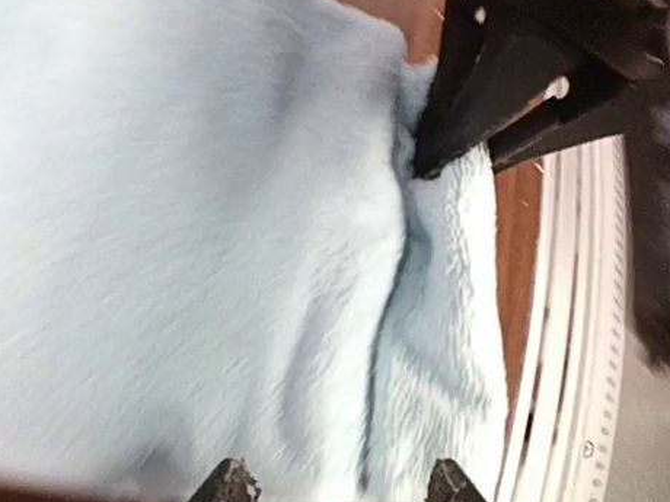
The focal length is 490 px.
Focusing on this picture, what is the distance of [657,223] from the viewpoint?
6.4 centimetres

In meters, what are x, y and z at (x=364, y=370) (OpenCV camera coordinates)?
(0.009, 0.035, 0.139)

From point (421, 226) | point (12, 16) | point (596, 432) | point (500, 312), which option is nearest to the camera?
point (12, 16)

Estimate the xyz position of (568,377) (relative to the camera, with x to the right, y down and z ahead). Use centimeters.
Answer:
(12.7, 7.0, 24.1)

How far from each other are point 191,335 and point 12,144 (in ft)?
0.207

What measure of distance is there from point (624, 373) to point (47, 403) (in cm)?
33.3

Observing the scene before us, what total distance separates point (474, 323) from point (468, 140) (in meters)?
0.053

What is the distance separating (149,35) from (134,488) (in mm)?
117

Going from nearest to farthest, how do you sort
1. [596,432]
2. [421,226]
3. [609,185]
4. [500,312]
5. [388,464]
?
[388,464]
[421,226]
[500,312]
[596,432]
[609,185]

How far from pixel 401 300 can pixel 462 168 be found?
4.6cm

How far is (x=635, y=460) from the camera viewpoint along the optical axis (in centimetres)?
29.9

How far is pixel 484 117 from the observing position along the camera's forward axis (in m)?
0.126

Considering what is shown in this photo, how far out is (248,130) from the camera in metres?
0.135

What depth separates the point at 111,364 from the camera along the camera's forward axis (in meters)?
0.101

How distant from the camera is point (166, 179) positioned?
0.117 metres

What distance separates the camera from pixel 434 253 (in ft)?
0.482

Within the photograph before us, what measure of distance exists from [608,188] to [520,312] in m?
0.166

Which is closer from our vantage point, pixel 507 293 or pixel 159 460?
pixel 159 460

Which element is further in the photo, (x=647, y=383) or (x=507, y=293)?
(x=647, y=383)

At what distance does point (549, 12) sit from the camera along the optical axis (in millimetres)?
92

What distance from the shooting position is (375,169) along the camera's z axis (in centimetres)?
15.5

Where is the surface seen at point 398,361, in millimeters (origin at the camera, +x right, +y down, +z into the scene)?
(19, 33, 143)
